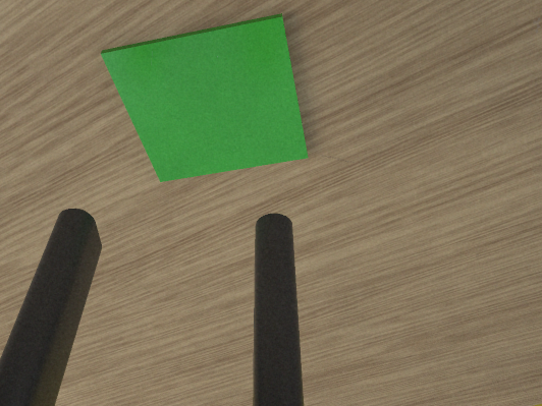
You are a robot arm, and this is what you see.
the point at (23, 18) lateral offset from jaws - Left by 4.4 cm.
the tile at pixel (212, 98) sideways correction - Right by 0.7 cm.
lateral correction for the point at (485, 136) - Right.
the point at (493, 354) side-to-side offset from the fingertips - Right by 14.8 cm.
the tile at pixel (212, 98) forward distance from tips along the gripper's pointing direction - 4.2 cm.
